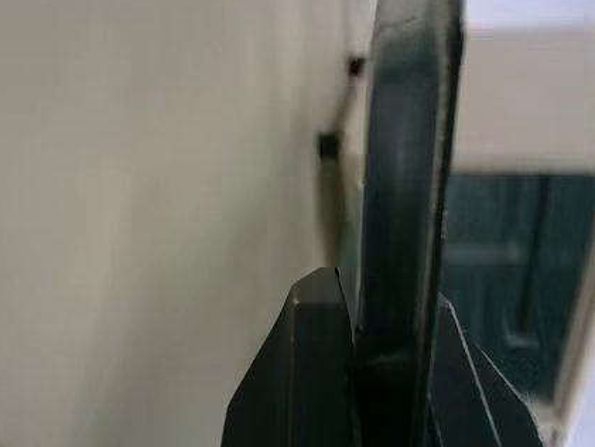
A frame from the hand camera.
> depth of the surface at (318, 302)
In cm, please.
approx. 8cm
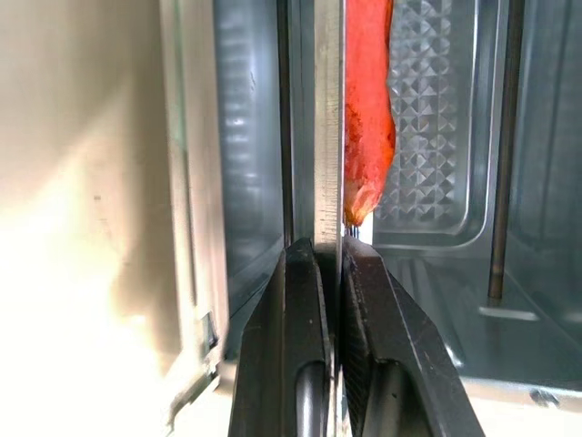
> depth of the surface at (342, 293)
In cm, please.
approx. 8cm
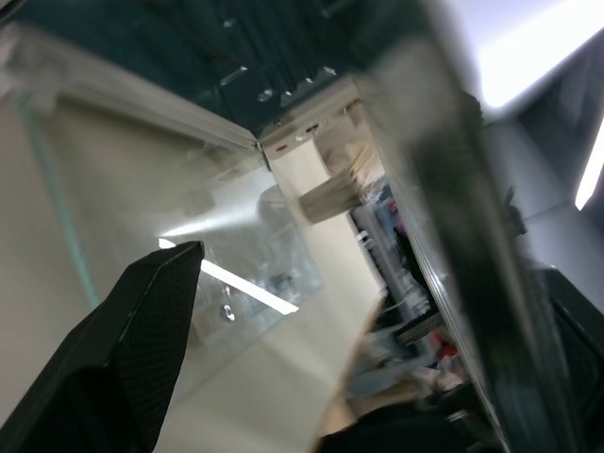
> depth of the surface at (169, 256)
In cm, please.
approx. 8cm
